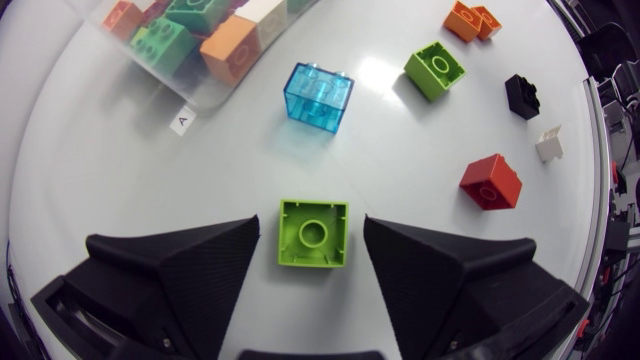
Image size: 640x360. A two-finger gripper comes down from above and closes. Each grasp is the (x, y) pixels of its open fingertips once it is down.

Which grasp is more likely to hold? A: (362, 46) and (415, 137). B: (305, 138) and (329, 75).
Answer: B

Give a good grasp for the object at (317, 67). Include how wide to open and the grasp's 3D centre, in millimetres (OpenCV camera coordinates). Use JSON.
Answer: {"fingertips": [[301, 57], [334, 166]], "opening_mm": 74, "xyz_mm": [4, -33, 128]}

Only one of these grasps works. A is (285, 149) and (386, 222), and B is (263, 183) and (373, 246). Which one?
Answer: B

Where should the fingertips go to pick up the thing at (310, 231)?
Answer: [[261, 228], [363, 232]]

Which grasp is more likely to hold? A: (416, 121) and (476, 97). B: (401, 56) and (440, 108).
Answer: B

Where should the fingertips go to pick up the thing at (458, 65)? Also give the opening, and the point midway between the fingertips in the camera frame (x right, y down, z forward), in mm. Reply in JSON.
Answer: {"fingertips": [[402, 49], [457, 105]], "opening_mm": 56, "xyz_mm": [86, -62, 137]}

